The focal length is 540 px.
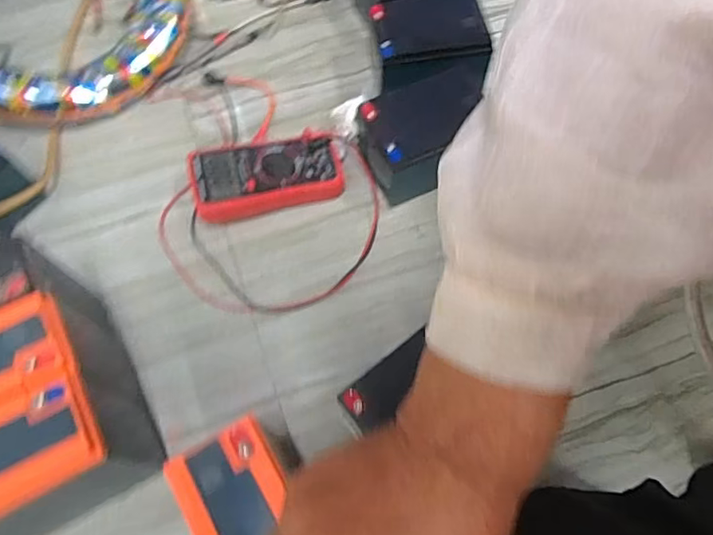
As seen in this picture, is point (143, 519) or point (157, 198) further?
point (157, 198)

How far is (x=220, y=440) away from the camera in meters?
0.445

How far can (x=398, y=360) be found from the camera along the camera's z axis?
21.87 inches

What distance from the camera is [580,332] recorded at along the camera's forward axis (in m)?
0.193

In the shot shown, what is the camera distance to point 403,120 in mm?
662

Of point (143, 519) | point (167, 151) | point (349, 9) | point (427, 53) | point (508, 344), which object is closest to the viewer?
point (508, 344)

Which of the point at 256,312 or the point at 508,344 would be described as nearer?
the point at 508,344

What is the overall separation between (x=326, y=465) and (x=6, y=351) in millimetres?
386

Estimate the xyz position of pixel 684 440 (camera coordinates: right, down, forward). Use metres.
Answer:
(0.379, 0.199, 0.597)

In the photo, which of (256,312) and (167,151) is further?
(167,151)

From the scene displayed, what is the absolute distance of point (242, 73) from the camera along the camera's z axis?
83.3 cm

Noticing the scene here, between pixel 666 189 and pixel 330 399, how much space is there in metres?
0.505

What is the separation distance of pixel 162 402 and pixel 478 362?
532mm

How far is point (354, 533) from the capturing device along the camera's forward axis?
0.630 feet

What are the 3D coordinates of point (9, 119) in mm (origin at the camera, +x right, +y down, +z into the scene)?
(-484, -208, 782)

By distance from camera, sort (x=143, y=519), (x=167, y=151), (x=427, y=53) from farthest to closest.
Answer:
(x=167, y=151) > (x=427, y=53) > (x=143, y=519)

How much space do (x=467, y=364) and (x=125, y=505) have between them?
54.1 centimetres

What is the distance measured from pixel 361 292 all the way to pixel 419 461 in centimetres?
48.1

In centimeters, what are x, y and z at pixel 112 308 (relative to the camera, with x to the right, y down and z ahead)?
(-30.3, 5.2, 68.7)

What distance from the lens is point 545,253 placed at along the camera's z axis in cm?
18.6

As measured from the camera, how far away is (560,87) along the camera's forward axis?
188 millimetres

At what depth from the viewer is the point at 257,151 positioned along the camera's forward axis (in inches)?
28.20

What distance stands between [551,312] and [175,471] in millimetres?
355
